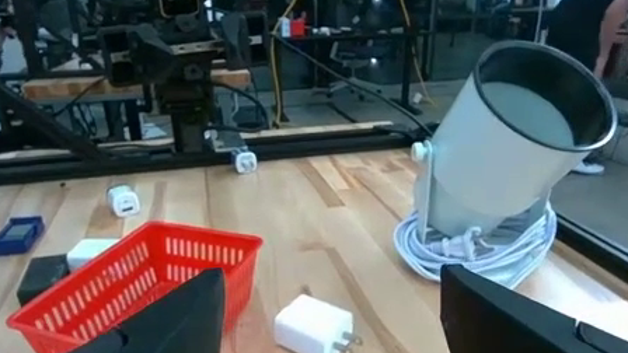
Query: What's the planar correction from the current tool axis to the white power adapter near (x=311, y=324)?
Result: 0.2 cm left, 12.9 cm down.
